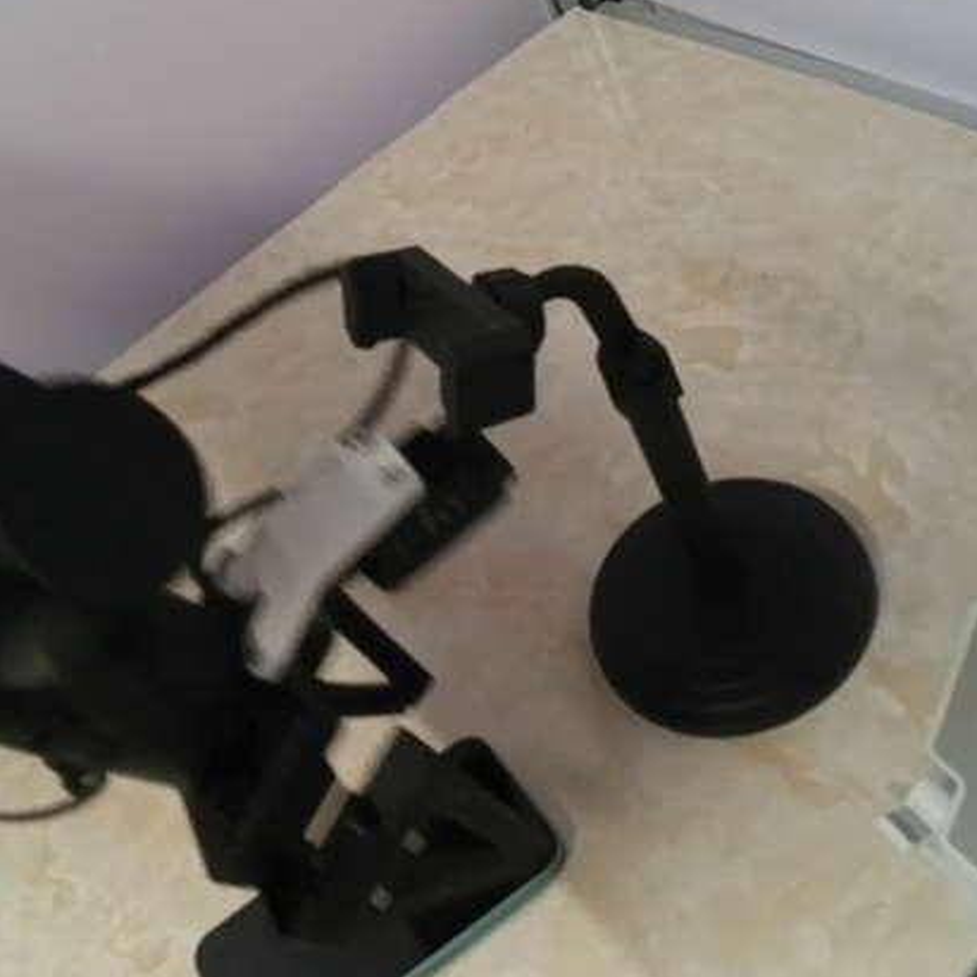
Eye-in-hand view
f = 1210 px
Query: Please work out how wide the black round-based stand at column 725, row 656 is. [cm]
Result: 11.1
